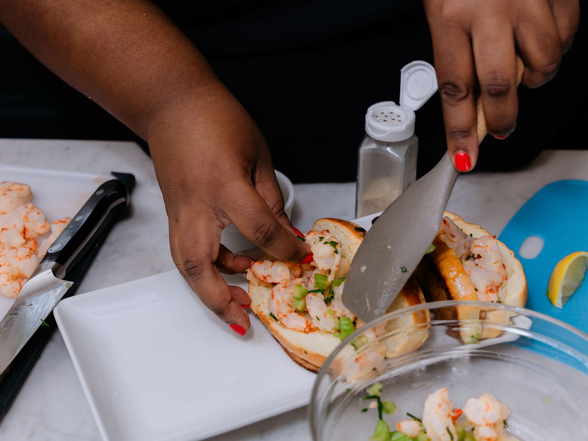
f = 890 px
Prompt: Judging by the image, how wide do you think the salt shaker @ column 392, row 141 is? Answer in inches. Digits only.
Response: 1.8

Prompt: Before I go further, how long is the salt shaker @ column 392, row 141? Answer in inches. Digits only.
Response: 5.4

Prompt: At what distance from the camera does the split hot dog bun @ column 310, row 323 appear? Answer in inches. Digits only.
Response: 26.5

